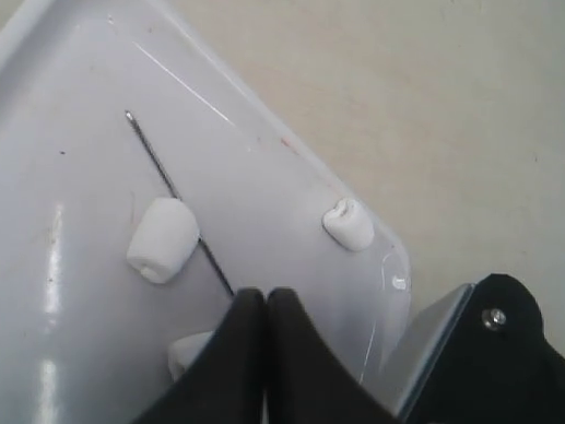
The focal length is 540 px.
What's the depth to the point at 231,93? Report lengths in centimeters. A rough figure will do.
24 cm
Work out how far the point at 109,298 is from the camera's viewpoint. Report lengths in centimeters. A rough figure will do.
19 cm
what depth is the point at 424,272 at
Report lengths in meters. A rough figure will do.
0.37 m
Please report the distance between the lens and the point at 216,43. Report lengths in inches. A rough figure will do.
9 in
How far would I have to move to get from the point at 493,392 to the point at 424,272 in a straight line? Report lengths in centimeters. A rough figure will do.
22 cm
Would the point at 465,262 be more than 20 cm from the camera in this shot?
yep
